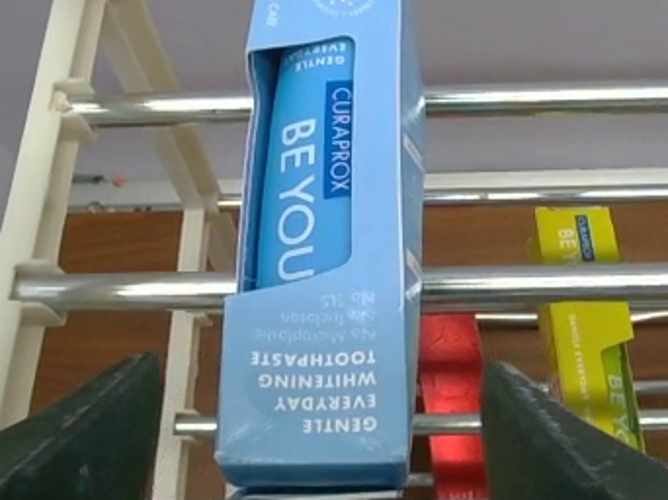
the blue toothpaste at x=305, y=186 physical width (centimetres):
2.0
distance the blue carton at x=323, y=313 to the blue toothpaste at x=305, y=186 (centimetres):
3.2
